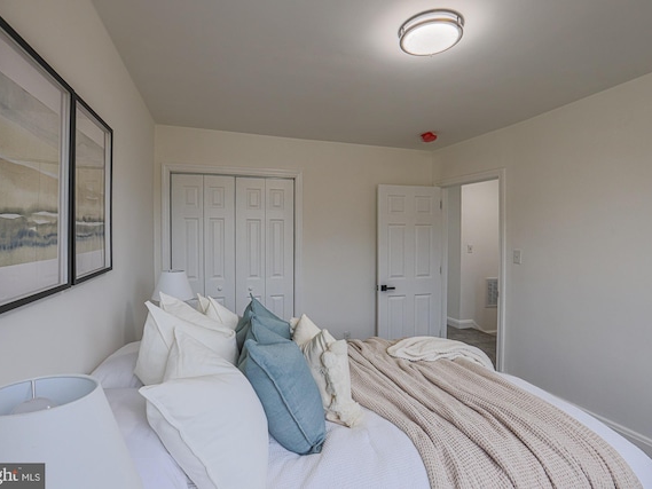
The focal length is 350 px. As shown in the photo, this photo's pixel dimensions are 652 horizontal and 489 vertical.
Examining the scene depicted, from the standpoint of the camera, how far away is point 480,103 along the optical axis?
2627 mm

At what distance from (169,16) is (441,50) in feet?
4.33

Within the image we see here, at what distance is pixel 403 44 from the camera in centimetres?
174

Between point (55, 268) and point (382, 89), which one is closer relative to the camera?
point (55, 268)

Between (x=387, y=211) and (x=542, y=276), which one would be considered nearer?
(x=542, y=276)

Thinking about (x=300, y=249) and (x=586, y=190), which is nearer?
(x=586, y=190)

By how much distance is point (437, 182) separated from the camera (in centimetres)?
400

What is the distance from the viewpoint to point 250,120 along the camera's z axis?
3044 millimetres

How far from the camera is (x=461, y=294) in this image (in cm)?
511

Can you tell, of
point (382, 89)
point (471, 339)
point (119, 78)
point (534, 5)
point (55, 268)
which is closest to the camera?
point (55, 268)

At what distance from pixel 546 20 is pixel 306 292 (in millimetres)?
2803

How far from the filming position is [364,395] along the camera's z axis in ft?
5.13

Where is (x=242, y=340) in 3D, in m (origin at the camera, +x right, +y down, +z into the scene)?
(-0.39, 0.45, 1.63)

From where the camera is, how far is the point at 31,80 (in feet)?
3.13

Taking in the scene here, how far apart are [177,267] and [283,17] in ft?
7.88

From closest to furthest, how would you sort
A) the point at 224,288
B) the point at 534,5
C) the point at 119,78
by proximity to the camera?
1. the point at 534,5
2. the point at 119,78
3. the point at 224,288

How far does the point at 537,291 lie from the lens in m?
2.86

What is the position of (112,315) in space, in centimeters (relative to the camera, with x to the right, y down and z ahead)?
(-108, 36, 180)

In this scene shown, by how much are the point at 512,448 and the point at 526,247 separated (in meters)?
2.17

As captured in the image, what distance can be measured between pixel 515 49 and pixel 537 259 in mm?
1701

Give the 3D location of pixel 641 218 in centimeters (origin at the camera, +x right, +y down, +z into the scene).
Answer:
(200, -17, 219)

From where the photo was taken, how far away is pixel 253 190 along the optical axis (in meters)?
3.49

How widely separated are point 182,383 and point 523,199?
302 cm
